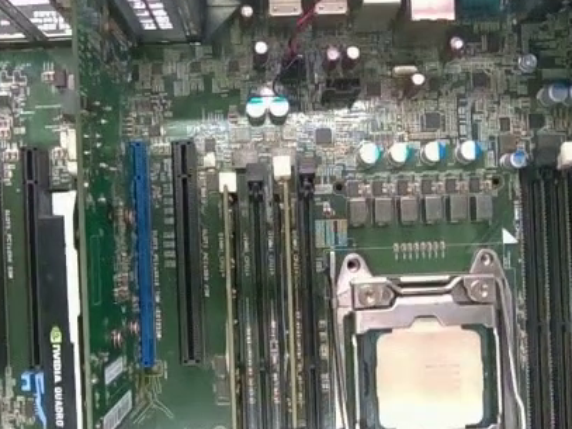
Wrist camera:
Q: depth from camera for the point at (512,180)
Roughly is fine.
A: 0.24 m.
Q: depth from camera for the point at (187,293)
Roughly is fine.
A: 0.23 m.
Q: depth from camera for the point at (47,24)
Roughly is fine.
A: 0.22 m.
Q: depth from camera for the point at (131,245)
Roughly is fine.
A: 0.21 m.
Q: depth from camera for the point at (160,125)
Roughly is fine.
A: 0.23 m.
Q: depth from camera for the point at (108,246)
Roughly is fine.
A: 0.18 m.
